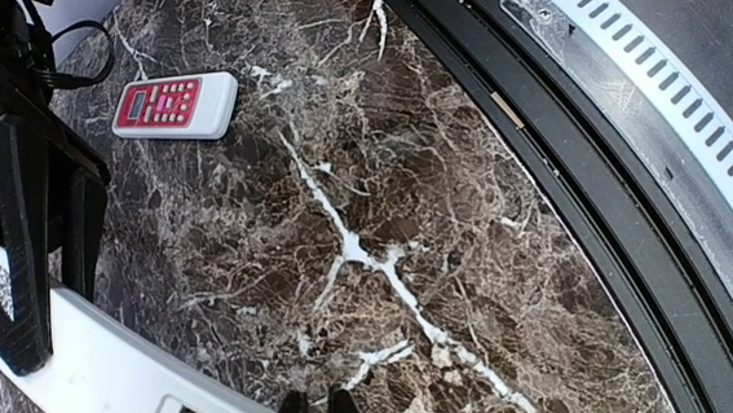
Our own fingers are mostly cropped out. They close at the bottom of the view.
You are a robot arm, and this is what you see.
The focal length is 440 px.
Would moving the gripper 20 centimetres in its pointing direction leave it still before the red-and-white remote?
Yes.
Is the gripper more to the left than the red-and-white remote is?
No.
